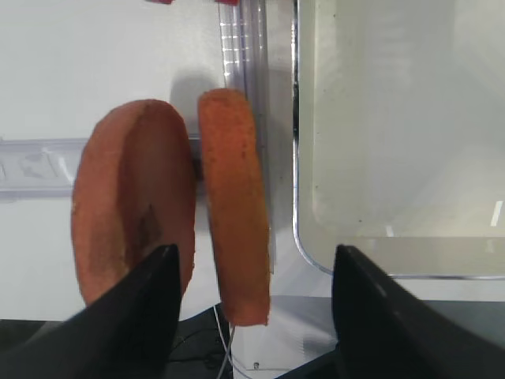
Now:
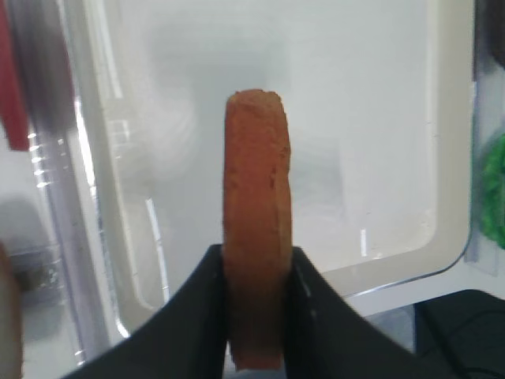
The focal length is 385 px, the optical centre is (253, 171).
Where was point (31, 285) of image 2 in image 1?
[204, 174]
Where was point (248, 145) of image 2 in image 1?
moved
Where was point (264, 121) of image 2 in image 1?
moved
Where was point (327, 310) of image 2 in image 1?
on the gripper
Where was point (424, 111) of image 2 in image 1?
out of view
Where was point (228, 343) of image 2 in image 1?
on the gripper
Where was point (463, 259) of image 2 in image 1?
out of view
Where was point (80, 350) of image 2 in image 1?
hidden
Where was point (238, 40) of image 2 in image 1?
out of view
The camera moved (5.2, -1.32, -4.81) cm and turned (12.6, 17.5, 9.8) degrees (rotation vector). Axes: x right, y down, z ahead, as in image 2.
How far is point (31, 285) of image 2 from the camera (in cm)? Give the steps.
Match in image 1: (204, 174)
Lens distortion: small
Corrected for the turn = (204, 174) rotated by (-12.6, -17.5, -9.8) degrees = (81, 285)
Shift in x = 81 - 31 = 50 px
Pixels from centre = 81 - 253 = -172 px
Depth = (focal length · move right - pixels from centre · move ahead) / shift = (385 · 5.2 - (-172) · (-4.81)) / 50 = (2002 - 827.32) / 50 = 1174.68 / 50 = 23.5 cm
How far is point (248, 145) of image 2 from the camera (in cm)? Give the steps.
Match in image 1: it moved, so can't triangulate
Depth by eye ≈ 9.2 cm
